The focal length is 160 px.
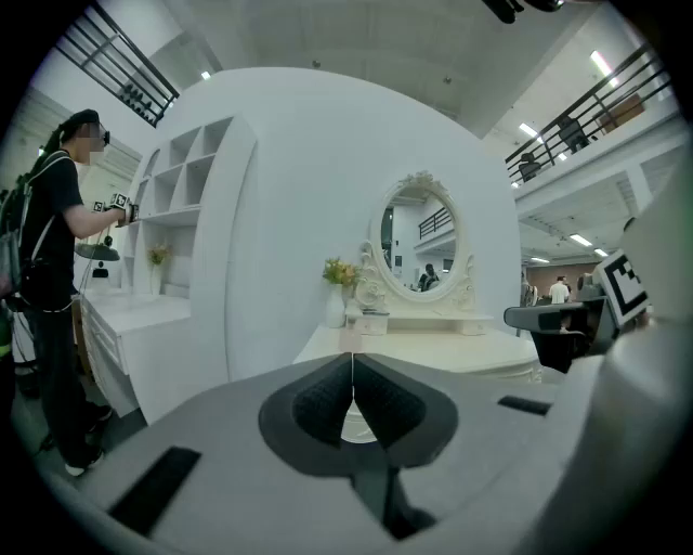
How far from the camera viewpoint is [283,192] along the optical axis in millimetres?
824

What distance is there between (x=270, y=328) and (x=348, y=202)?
0.792m

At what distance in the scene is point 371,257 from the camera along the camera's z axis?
76.9 cm

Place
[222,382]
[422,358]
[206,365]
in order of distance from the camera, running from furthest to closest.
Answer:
[222,382] > [206,365] > [422,358]

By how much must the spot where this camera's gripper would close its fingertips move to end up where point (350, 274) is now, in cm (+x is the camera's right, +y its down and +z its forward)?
(0.3, -5.6, 58.5)

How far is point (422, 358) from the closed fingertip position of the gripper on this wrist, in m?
0.463

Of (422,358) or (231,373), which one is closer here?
(422,358)

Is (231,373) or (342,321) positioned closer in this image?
(342,321)

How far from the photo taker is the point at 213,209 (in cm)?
65.5

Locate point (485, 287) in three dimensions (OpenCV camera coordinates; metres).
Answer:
(0.782, 0.070, 0.765)

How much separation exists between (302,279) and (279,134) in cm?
97.5

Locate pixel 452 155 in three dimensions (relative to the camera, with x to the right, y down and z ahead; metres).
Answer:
(0.664, -0.764, 0.796)

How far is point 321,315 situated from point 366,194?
0.675 m

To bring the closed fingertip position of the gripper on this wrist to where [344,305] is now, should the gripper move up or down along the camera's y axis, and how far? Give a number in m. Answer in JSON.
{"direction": "down", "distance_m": 0.090}

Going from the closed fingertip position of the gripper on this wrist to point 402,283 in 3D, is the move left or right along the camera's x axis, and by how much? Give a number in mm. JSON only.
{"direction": "right", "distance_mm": 266}

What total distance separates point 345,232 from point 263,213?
480mm

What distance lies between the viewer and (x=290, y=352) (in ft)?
2.626

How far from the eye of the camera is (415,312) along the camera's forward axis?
73.4 cm

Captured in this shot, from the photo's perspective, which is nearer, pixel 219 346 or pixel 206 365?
pixel 206 365

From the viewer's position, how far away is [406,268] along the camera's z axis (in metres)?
0.806

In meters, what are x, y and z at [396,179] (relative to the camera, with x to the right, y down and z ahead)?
(0.271, -0.530, 0.805)

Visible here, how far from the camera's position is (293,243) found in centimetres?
81.6

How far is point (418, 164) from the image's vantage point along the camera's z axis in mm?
802

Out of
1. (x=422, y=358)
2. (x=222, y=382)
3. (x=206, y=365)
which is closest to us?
(x=422, y=358)

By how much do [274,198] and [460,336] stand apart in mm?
1181

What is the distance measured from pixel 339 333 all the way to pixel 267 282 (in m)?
0.466

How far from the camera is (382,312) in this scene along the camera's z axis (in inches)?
25.68
